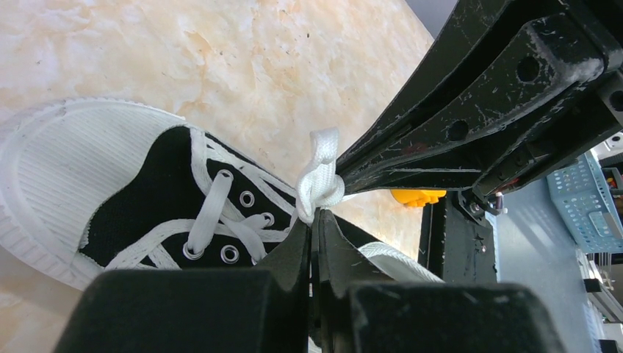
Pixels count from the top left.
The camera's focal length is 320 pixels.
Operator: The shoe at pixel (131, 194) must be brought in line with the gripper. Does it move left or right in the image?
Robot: Right
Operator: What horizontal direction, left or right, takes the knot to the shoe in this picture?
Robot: Left
